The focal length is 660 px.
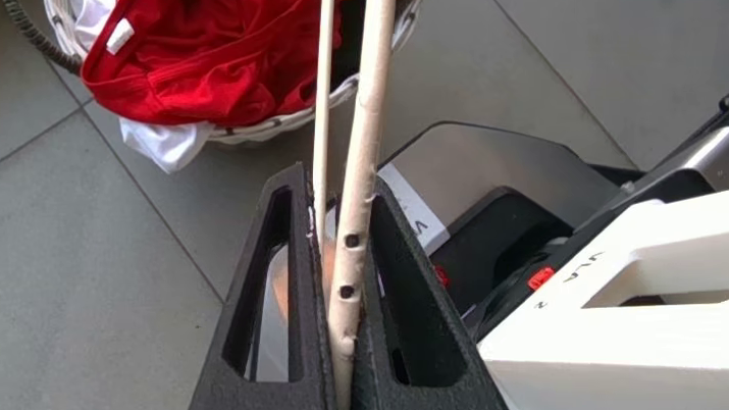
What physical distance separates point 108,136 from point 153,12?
1.270 ft

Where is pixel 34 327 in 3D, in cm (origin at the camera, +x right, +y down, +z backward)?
(-43.5, 16.3, -82.7)

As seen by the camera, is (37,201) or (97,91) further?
(37,201)

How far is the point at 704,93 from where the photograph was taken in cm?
110.3

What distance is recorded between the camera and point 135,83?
1.810ft

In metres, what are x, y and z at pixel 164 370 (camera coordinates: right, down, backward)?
(-0.265, 0.220, -0.855)

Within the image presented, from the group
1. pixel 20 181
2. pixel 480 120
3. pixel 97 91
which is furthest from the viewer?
pixel 480 120

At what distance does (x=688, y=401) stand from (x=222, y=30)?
0.448m

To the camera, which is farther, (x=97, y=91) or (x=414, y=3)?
(x=414, y=3)

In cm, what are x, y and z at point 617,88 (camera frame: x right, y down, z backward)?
(37.5, -17.6, -107.1)

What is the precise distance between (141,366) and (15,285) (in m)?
0.201

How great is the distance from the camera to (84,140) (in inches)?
34.94

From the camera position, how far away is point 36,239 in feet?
2.785

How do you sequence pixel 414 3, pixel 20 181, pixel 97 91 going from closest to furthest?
pixel 97 91, pixel 414 3, pixel 20 181

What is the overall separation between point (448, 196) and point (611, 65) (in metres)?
0.503

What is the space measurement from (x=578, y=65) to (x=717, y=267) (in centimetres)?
72.4

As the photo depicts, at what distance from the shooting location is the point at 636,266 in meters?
0.435

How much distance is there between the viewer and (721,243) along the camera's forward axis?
0.384 metres

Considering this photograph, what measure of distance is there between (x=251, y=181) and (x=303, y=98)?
0.328m

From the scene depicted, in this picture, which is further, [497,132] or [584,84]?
[584,84]

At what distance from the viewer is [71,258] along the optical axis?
2.804 ft

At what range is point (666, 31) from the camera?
110.7 cm

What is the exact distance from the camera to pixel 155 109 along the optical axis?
549mm
